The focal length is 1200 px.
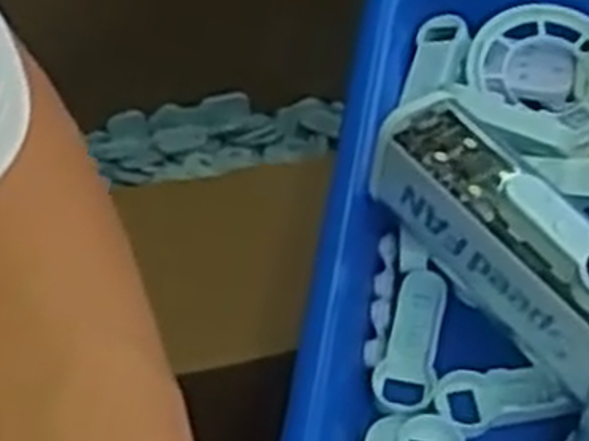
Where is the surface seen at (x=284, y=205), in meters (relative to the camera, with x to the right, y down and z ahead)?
(-0.005, -0.009, 0.713)

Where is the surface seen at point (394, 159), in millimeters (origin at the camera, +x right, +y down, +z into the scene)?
(30, -18, 356)

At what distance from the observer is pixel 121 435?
0.248 m

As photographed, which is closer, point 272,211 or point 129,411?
point 129,411

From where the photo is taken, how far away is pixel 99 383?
254mm

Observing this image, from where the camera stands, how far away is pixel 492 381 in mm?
357

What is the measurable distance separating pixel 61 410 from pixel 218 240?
0.476 meters

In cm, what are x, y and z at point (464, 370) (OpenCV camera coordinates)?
(5.1, 4.5, 35.7)

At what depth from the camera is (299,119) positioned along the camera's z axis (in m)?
0.932

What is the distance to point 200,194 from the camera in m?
0.717

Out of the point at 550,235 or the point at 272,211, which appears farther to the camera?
the point at 272,211

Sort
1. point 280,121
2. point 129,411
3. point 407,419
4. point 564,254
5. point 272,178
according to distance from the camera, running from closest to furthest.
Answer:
point 129,411
point 564,254
point 407,419
point 272,178
point 280,121

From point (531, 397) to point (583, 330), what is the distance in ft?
0.157

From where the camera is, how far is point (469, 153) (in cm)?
35.2

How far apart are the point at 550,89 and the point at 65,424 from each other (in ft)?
0.775

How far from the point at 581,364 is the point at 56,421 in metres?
0.143

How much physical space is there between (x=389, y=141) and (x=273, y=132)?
22.93 inches

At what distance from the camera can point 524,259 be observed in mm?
328

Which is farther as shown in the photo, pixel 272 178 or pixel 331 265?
pixel 272 178

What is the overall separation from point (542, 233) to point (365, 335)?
7.1cm

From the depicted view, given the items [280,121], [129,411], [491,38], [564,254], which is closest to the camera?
[129,411]

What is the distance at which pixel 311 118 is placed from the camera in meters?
0.929

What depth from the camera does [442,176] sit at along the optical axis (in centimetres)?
34.6
